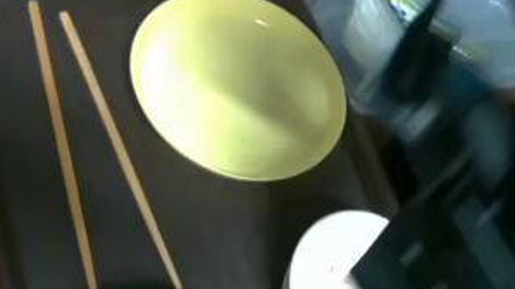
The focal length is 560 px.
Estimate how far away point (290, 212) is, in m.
0.45
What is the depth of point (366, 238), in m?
0.42
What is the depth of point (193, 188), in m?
0.42
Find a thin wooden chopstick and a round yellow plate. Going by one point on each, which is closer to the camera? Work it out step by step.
Thin wooden chopstick: at (33, 4), depth ≈ 43.4 cm
Round yellow plate: at (236, 79), depth ≈ 47.9 cm
Compare the depths: 43.4 < 47.9
Answer: thin wooden chopstick
